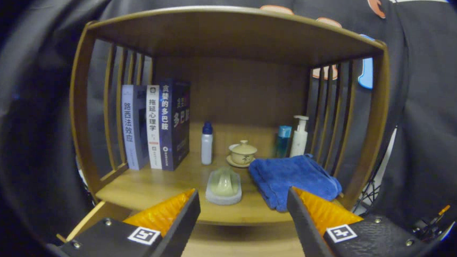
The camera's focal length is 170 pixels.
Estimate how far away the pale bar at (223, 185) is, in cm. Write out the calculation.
Real span ≈ 7.1 cm
Edge pixels: (206, 185), (241, 185)
Span in pixels = 241 − 206 = 35 px
Distance from the camera = focal length × real span ÷ span in pixels = 170 × 7.1 ÷ 35 = 34.5 cm
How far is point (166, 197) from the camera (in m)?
0.303
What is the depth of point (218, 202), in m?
0.305
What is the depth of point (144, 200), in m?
0.274
